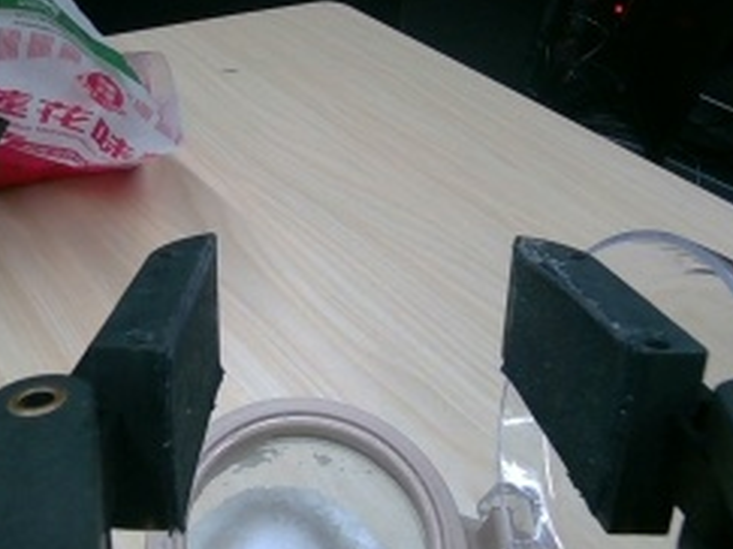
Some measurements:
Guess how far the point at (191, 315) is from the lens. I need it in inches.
3.1 in.
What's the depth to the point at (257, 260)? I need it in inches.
14.8 in.
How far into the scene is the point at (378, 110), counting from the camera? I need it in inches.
21.4 in.
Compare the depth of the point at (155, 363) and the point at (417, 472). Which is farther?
The point at (417, 472).
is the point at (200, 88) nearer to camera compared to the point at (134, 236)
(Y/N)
N.
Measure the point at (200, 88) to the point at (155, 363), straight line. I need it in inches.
19.4 in.
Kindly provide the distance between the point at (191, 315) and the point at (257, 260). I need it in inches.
11.8 in.
